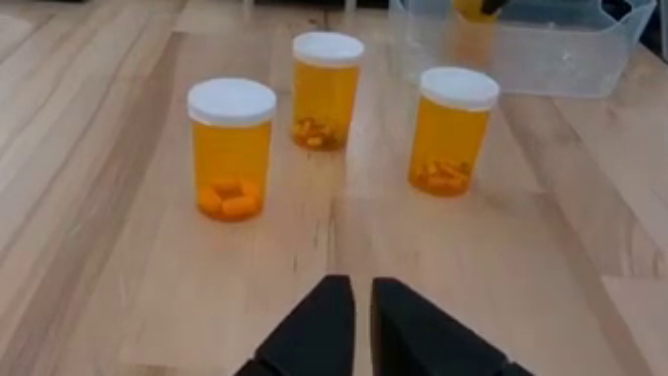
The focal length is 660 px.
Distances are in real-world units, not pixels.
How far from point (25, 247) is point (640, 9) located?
19.19 inches

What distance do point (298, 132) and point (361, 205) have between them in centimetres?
8.4

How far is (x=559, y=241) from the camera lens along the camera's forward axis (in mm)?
384

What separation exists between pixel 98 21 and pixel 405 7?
0.298 metres

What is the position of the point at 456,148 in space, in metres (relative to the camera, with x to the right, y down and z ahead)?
(0.072, -0.023, 0.393)

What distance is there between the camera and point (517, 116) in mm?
531

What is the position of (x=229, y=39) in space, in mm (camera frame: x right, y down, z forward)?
(-99, -140, 617)

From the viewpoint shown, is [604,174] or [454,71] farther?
[604,174]

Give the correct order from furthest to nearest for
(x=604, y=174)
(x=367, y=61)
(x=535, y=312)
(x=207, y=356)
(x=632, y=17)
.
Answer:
(x=367, y=61) > (x=632, y=17) > (x=604, y=174) > (x=535, y=312) > (x=207, y=356)

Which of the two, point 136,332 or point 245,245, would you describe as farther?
point 245,245

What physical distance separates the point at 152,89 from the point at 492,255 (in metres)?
0.292

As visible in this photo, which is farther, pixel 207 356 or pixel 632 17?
pixel 632 17

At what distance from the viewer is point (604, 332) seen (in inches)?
12.63

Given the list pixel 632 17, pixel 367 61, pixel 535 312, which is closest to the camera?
pixel 535 312

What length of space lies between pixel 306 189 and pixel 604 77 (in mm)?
308

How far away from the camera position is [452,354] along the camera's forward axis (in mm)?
76

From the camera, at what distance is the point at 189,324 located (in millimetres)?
295

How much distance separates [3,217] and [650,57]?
63.7 centimetres

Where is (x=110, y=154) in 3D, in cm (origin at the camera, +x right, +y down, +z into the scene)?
(-14.3, -2.1, 41.5)

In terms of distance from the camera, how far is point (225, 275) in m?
0.327

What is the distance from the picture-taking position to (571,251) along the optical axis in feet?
1.238

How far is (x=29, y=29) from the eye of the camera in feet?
1.947

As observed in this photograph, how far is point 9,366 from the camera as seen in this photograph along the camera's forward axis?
263mm
